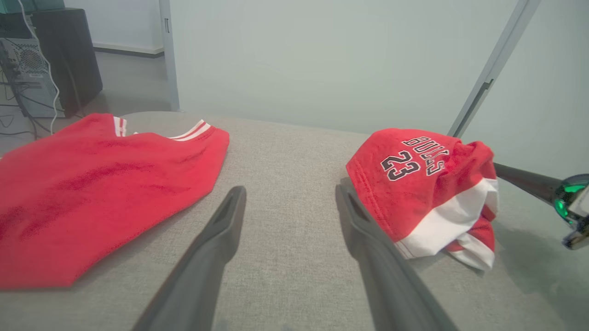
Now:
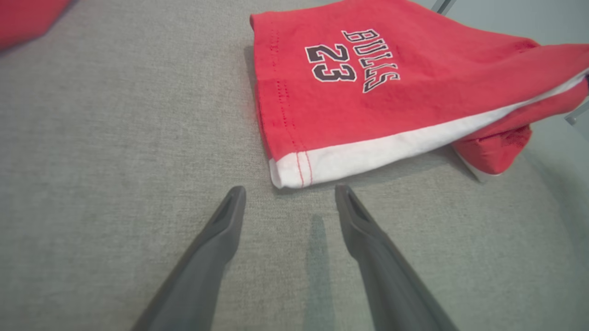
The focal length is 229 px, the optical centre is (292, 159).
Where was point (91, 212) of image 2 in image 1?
[248, 300]
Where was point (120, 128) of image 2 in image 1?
[257, 249]
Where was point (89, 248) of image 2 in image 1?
[249, 321]
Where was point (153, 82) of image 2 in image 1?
[269, 219]
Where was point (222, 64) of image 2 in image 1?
[304, 203]
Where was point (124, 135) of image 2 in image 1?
[259, 254]
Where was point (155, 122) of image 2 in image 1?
[273, 245]
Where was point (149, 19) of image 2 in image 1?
[261, 176]
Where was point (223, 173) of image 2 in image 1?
[312, 278]
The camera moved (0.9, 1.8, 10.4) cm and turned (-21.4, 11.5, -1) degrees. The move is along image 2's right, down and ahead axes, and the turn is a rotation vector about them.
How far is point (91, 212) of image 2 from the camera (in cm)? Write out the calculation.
In image 1: (248, 300)
Lens distortion: too large to triangulate
Depth ≈ 9.1 cm
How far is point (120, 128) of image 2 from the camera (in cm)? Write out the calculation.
In image 1: (257, 249)
Lens distortion: small
Without the rotation = (257, 249) rotated by (21.4, -11.5, 1) degrees = (211, 160)
Parallax in x = 211 − 120 = 91 px
Pixels from centre = 211 − 292 = -81 px
Depth = (focal length × move right − pixels from centre × move ahead) ÷ parallax = (229 × 0.9 − (-81) × 10.4) ÷ 91 = (206.1 − (-842.4)) ÷ 91 = 1048.5 ÷ 91 = 11.5 cm
